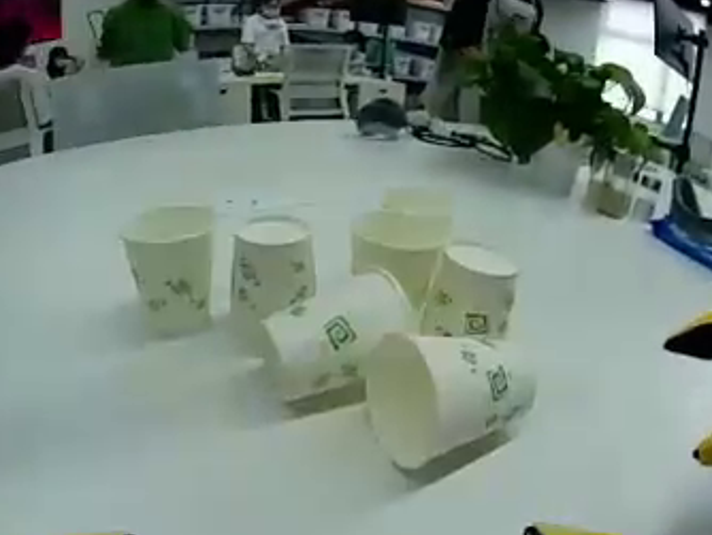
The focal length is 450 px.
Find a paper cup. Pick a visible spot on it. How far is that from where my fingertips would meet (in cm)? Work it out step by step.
Where the fingertips would meet: pixel (317, 500), depth ≈ 12.4 cm
Paper cup: pixel (440, 393), depth ≈ 21.5 cm
Ahead = object depth − fingertip depth = 21.5 − 12.4 = 9.1 cm
Right of the fingertips ≈ 5.8 cm
Down from the fingertips ≈ -1.8 cm
Total distance = √(ahead² + right² + down²) = √(9.1² + 5.8² + (-1.8)²) = 10.9 cm
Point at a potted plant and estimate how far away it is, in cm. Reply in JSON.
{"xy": [551, 114], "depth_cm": 67.0}
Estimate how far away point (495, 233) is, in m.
0.559
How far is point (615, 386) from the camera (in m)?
0.314
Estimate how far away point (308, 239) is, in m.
0.300
